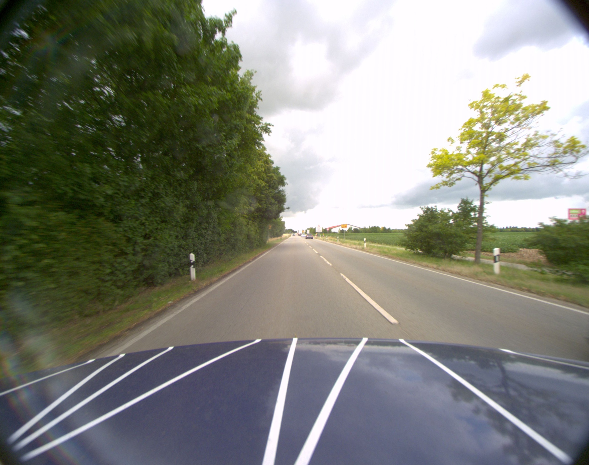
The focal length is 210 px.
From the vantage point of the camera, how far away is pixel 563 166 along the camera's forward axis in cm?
677

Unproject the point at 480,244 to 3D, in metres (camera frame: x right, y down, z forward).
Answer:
(7.69, 0.40, 8.58)

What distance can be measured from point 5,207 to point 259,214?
15616 millimetres

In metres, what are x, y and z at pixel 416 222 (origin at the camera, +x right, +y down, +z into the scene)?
(6.55, -0.65, 11.21)

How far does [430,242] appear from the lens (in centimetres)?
1180

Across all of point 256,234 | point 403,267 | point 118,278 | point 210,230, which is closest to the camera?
point 118,278

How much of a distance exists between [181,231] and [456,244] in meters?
11.6

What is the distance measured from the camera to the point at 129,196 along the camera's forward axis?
15.7ft

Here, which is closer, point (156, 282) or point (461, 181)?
point (156, 282)

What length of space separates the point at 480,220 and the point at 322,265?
6929 millimetres

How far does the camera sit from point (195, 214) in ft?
24.9

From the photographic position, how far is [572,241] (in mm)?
5642

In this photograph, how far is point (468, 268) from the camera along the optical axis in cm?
877

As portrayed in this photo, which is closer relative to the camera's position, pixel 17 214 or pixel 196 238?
pixel 17 214

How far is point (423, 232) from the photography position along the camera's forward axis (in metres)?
12.5

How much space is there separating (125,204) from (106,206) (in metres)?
1.60

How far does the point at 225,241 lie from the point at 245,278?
454cm

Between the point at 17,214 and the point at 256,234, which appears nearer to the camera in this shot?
the point at 17,214

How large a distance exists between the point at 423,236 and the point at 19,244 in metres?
14.8

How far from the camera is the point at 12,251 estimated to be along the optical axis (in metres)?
2.95

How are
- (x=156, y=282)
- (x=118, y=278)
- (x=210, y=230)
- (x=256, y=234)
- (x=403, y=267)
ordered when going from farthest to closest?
1. (x=256, y=234)
2. (x=403, y=267)
3. (x=210, y=230)
4. (x=156, y=282)
5. (x=118, y=278)

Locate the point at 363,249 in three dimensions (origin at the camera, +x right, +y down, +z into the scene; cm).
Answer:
(595, 129, 1814)

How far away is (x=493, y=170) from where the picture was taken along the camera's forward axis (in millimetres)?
8372
